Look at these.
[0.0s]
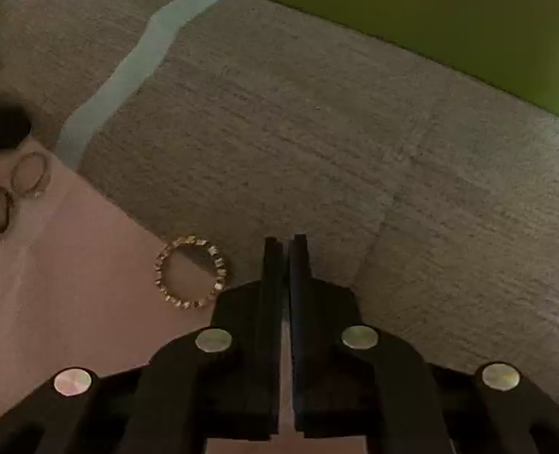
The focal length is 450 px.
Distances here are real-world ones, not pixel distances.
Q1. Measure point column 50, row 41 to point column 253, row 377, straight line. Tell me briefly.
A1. ~0.163 m

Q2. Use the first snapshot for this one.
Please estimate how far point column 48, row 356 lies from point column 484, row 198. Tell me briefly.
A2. That's roughly 0.147 m.

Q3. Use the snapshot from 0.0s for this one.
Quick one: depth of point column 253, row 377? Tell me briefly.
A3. 0.078 m from the camera.

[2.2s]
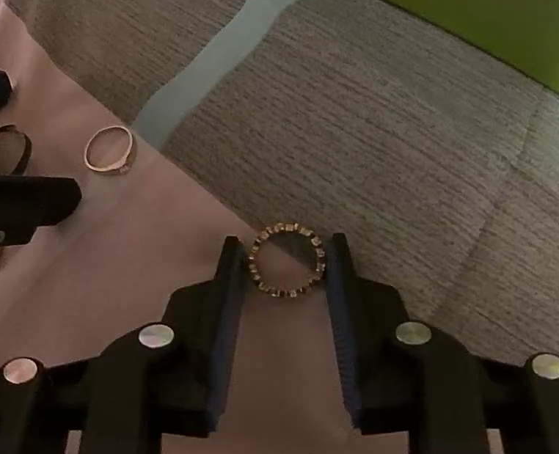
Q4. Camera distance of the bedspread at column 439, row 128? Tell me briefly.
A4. Looks like 0.135 m.

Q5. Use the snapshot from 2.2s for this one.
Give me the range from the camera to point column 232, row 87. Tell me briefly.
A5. Around 0.143 m.

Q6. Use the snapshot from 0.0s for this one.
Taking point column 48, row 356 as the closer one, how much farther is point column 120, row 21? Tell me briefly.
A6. 0.031 m.

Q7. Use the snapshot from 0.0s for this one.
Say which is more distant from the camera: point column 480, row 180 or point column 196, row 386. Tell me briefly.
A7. Point column 480, row 180 is more distant.

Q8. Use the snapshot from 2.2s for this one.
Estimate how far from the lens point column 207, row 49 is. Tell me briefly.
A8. 0.148 m.

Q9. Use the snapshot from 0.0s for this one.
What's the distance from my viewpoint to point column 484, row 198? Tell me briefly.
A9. Point column 484, row 198 sits about 0.129 m away.

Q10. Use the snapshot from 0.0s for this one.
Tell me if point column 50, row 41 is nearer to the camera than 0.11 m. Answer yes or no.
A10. no

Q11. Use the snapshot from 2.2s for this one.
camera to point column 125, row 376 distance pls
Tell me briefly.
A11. 0.073 m.

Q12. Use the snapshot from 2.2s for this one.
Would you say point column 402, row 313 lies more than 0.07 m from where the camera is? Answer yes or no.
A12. yes

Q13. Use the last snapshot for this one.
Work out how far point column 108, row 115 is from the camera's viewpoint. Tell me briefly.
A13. Maybe 0.143 m.

